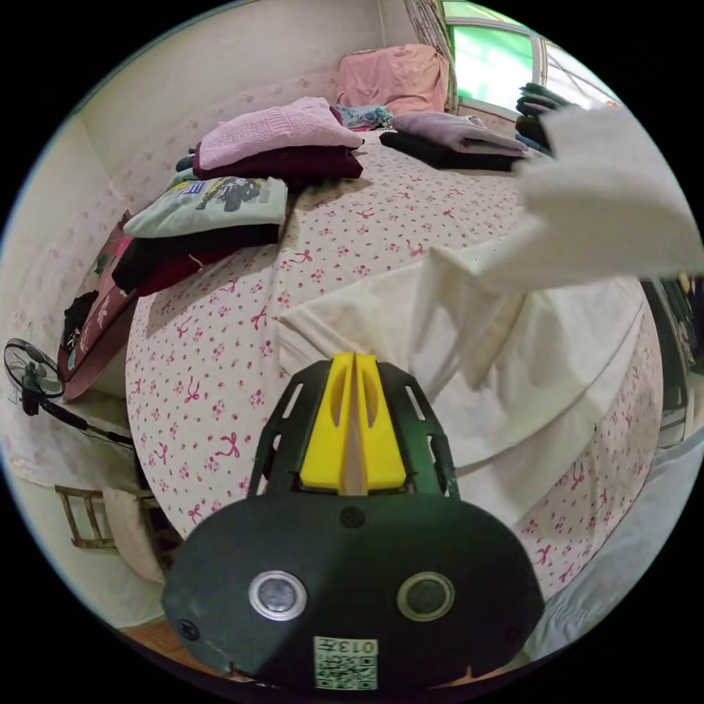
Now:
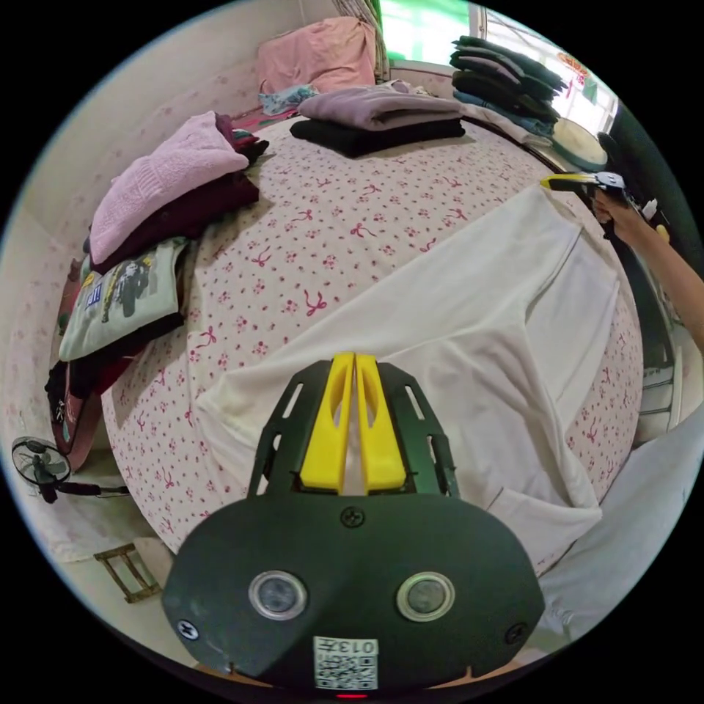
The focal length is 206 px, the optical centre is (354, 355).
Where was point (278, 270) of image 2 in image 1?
[381, 223]
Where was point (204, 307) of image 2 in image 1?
[301, 236]
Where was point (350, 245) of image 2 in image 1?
[443, 221]
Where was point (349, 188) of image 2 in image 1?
[437, 187]
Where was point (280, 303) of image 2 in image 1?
[384, 244]
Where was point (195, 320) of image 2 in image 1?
[292, 242]
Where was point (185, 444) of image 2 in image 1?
[238, 348]
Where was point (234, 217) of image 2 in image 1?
[335, 184]
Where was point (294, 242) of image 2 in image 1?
[395, 209]
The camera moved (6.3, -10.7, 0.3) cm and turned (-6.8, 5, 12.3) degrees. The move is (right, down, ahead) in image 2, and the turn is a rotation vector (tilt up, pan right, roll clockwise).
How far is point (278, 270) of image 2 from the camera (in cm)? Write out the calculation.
In image 1: (381, 223)
Lens distortion: too large to triangulate
Estimated depth ≈ 21.7 cm
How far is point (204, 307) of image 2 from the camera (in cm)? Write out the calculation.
In image 1: (301, 236)
Lens distortion: too large to triangulate
Estimated depth ≈ 21.7 cm
